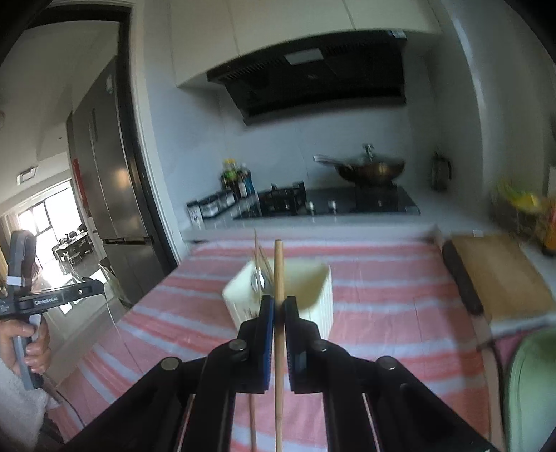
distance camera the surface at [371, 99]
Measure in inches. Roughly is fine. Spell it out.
thirty-five inches
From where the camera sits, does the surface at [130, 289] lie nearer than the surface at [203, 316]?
no
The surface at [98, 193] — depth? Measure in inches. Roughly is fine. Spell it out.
forty-two inches
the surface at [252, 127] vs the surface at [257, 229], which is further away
the surface at [252, 127]
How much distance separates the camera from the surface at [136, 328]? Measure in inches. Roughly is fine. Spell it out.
seventeen inches
